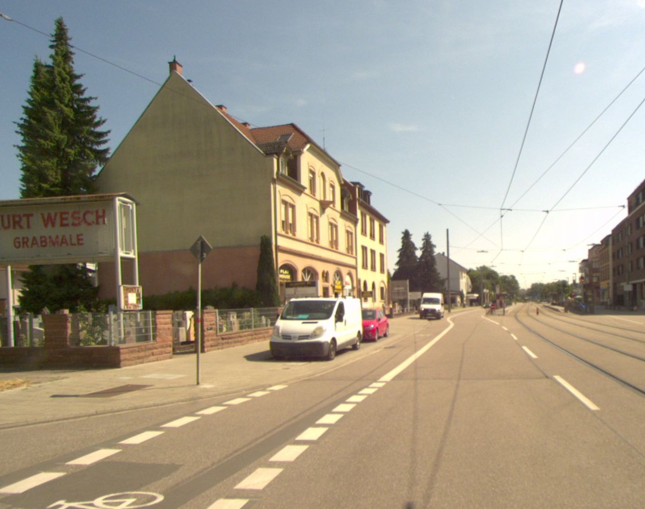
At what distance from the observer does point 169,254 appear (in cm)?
3025

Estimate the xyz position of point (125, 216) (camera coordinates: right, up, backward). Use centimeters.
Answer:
(-523, 93, -1393)

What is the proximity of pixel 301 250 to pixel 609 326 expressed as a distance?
64.3 feet

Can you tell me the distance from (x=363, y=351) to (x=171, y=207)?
724 inches

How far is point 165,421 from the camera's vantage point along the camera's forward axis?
706 cm

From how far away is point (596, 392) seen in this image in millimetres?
6789

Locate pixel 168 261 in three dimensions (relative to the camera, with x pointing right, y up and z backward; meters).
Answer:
(-9.12, -0.66, -30.20)

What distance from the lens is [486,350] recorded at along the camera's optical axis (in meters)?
14.0

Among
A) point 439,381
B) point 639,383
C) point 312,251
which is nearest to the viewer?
point 639,383

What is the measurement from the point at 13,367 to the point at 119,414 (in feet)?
22.8

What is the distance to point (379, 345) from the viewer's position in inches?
753

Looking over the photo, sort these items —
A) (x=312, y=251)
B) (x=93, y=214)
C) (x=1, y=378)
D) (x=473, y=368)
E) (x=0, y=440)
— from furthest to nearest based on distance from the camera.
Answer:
(x=312, y=251), (x=93, y=214), (x=1, y=378), (x=473, y=368), (x=0, y=440)

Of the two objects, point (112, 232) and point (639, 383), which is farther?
point (112, 232)

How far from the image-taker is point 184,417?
723 cm

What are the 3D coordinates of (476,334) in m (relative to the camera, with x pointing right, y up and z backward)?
(7.69, -3.95, -20.85)

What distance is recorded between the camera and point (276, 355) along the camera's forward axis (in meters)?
13.4

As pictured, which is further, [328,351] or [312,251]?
[312,251]

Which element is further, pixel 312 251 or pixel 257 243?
pixel 312 251

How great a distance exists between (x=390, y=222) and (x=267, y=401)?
155 ft

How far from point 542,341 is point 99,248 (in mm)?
14891

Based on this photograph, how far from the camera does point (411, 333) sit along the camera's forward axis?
24.7 metres

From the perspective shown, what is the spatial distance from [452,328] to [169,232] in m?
18.6

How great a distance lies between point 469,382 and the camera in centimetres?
894
